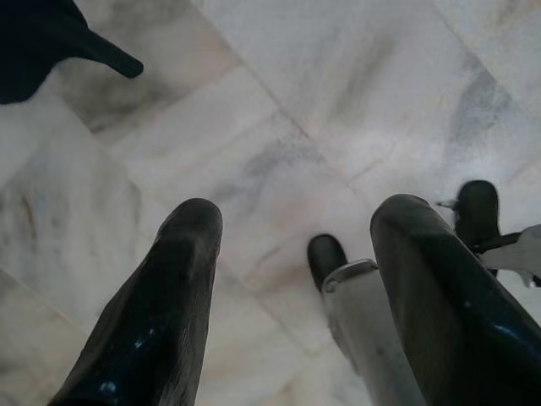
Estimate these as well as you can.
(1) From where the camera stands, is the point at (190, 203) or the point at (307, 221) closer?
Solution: the point at (190, 203)
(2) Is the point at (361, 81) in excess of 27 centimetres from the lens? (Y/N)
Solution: Y
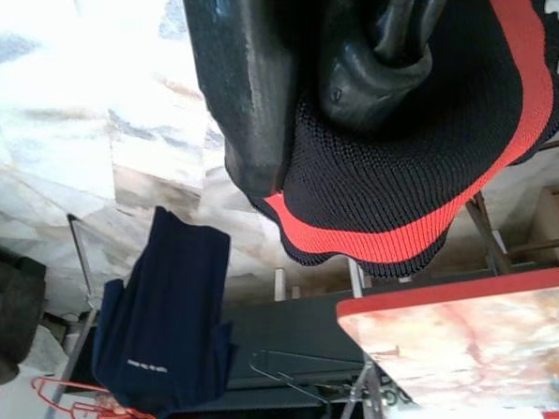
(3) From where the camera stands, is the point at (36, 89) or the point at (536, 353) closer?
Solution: the point at (536, 353)
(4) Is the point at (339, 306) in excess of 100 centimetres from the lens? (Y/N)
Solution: N
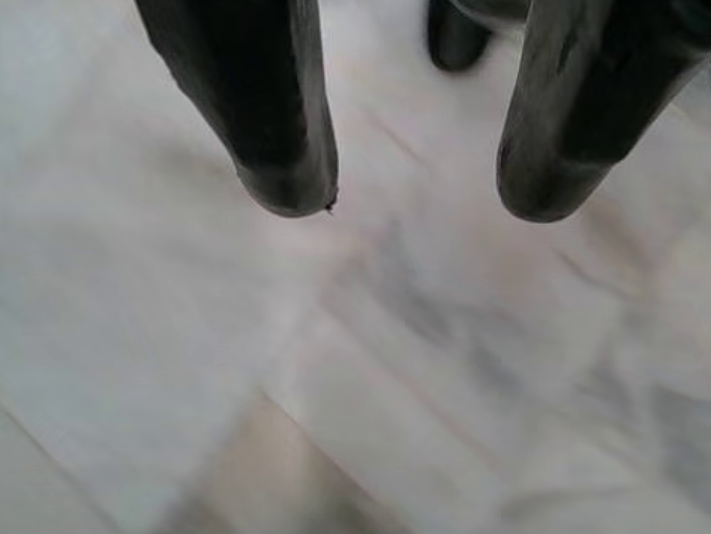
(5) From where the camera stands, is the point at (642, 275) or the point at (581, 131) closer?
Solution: the point at (581, 131)
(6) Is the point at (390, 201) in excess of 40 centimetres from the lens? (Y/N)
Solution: Y
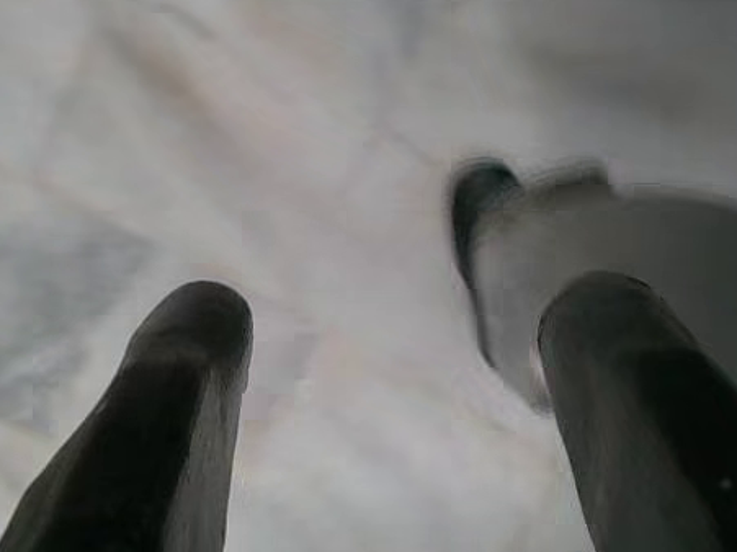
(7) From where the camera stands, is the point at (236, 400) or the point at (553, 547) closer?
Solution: the point at (236, 400)
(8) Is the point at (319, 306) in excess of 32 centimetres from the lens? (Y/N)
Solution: Y
